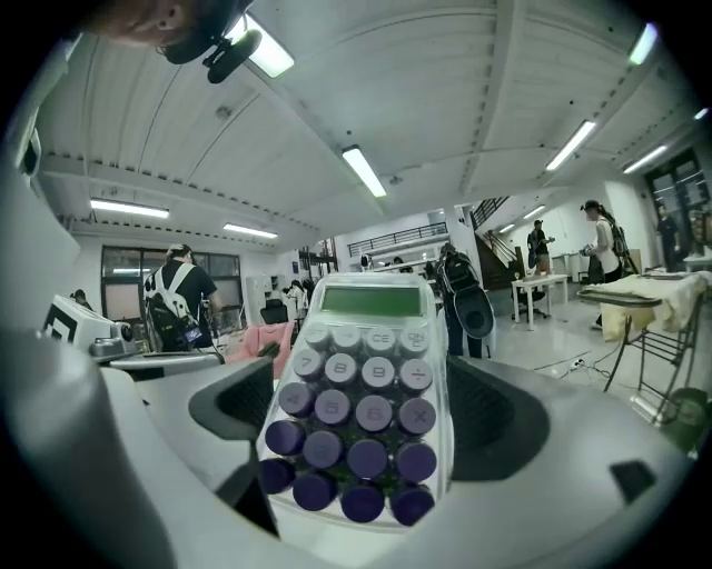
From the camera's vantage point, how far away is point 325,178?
2456 mm

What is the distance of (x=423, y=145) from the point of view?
6.197ft

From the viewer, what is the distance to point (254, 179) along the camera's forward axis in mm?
2065

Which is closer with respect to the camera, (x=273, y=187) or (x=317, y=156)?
(x=317, y=156)

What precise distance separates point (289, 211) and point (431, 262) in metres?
3.14

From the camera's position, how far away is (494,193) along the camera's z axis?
2905 mm

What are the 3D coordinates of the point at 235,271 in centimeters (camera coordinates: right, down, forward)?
(-369.9, -20.4, 437.4)

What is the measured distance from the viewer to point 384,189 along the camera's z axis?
7.847 feet

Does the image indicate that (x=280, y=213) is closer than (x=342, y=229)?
Yes

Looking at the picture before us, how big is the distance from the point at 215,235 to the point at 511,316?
721.6cm

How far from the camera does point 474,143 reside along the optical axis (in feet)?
5.81

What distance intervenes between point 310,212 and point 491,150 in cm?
355.1

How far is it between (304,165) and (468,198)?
3467 mm

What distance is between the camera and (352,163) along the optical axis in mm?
1715

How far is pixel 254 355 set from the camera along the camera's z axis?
1.67 m

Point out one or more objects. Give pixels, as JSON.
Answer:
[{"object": "calculator", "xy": [361, 407]}]

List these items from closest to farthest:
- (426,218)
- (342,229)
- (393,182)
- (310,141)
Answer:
(310,141)
(393,182)
(342,229)
(426,218)

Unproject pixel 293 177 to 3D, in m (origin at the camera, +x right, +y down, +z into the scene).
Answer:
(-1.011, -1.562, 2.263)
